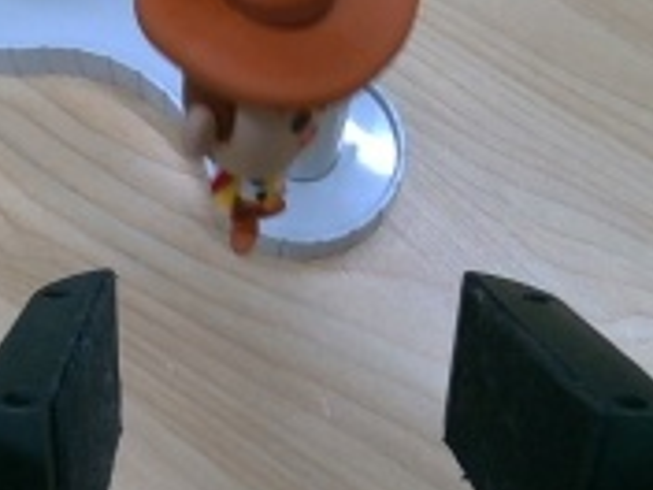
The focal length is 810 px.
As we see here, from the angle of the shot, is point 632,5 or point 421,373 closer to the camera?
point 421,373

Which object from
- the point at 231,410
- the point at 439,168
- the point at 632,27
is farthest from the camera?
the point at 632,27

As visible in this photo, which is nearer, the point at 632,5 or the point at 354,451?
the point at 354,451

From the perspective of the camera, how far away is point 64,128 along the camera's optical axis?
0.811 ft

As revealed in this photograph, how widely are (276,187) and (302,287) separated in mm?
86

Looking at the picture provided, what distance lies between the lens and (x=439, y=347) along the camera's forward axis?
0.784 ft

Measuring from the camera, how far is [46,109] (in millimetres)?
248

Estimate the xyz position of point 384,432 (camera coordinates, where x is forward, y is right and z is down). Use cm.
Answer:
(23.0, 1.6, 5.3)

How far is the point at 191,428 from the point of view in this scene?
0.736ft

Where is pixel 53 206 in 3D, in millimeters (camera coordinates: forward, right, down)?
(239, -83, -12)

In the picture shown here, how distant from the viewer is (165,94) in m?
0.238

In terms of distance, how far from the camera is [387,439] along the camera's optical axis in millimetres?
230

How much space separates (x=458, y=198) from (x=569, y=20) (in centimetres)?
7.2

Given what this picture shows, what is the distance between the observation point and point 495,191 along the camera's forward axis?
0.837 feet

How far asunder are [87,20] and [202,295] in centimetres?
9.1

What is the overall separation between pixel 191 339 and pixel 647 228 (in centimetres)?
14.1

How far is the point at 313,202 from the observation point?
233 mm
